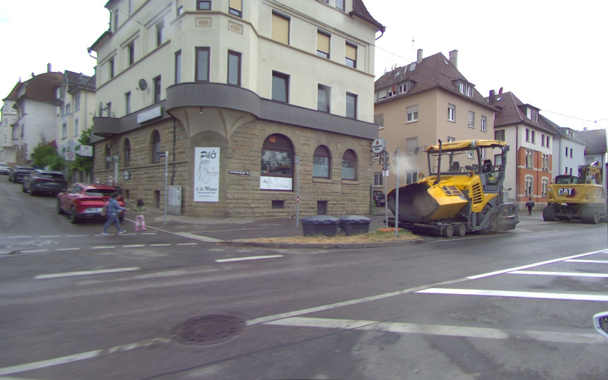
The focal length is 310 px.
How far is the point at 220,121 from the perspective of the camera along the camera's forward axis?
1487 cm

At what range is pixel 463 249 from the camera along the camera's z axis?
338 inches

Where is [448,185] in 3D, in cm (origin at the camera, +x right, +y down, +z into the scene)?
(559, -27, 1224)

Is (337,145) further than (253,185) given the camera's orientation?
Yes

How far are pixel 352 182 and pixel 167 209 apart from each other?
36.3 feet

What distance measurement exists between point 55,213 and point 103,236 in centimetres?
485

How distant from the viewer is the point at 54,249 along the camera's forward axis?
726cm

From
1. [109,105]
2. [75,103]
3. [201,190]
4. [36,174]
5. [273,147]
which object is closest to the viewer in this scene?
[201,190]

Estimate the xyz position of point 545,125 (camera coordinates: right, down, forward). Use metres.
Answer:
(36.59, -9.86, 47.80)

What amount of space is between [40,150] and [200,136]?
1554 inches

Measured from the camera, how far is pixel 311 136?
720 inches

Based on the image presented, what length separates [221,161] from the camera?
15147mm

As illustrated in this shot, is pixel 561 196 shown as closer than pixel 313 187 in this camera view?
No

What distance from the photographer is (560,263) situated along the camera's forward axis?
6.76 metres

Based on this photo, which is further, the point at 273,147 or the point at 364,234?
the point at 273,147

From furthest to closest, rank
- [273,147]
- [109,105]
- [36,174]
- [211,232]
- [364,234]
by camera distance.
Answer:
[109,105] → [36,174] → [273,147] → [211,232] → [364,234]

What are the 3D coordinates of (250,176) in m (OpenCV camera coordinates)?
(-2.89, -0.77, 16.02)

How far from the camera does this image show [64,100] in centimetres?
4422

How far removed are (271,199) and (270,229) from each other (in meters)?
5.28

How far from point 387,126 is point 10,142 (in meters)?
76.7

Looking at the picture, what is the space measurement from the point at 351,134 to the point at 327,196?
14.3 ft

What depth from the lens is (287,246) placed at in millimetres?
8488

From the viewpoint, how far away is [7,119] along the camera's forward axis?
63865 millimetres
